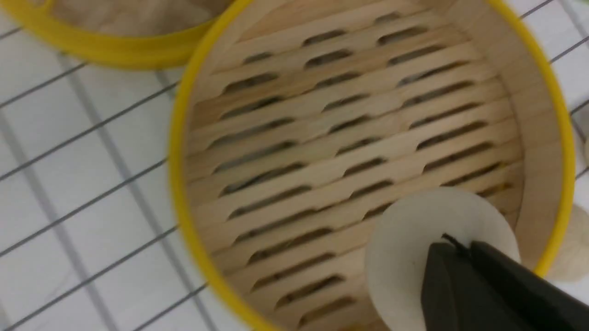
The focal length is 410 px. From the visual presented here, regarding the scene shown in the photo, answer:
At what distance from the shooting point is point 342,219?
24.5cm

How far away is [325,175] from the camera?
249 millimetres

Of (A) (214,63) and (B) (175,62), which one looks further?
(B) (175,62)

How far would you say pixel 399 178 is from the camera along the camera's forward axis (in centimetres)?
25.5

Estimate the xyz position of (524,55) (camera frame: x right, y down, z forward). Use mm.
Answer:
(136, -69, 249)

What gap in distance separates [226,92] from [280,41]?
4.7cm

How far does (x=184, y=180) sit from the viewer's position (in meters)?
0.210

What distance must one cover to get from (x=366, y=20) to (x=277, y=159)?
10.9 cm

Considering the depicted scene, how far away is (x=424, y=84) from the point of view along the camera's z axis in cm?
26.7

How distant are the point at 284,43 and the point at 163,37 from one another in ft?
0.248

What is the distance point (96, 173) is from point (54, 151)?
0.028 meters

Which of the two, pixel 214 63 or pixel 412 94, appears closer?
pixel 214 63

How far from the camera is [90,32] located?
254mm

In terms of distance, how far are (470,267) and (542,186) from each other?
0.177 meters

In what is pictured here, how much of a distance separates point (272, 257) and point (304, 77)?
111 mm

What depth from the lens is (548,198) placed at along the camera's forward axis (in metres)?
0.239

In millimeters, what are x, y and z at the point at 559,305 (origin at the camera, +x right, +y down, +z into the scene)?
(54, 28, 86)

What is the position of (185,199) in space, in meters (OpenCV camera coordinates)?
(-0.055, 0.014, 0.207)

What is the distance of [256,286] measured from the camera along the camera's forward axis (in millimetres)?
230

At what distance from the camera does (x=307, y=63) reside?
0.863 feet
